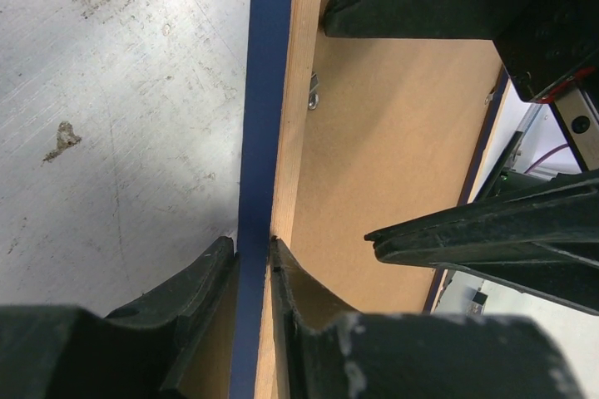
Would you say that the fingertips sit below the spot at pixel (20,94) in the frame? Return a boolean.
true

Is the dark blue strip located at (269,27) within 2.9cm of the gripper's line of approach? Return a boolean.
false

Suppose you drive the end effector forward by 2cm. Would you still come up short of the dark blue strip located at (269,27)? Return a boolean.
true

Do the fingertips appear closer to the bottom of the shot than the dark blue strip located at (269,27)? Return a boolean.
true

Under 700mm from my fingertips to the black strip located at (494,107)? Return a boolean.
true

